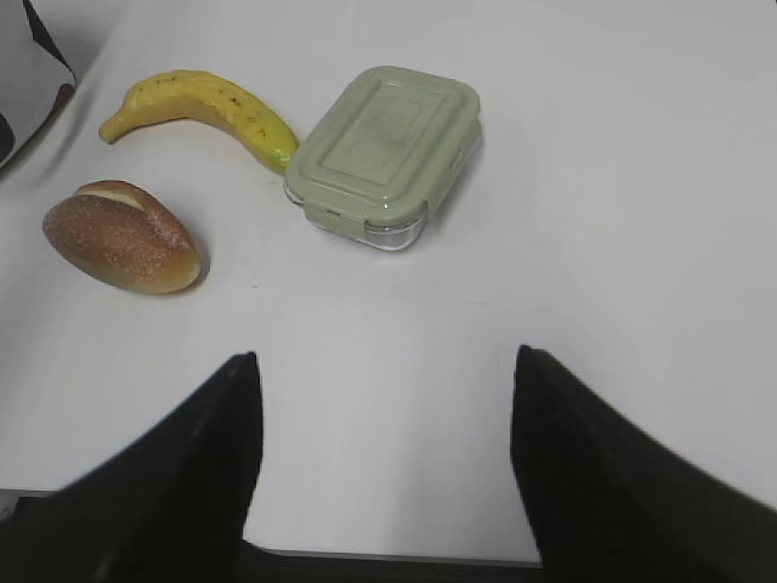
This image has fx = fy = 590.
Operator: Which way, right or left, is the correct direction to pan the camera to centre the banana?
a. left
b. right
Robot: a
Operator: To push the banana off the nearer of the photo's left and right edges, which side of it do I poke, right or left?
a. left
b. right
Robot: b
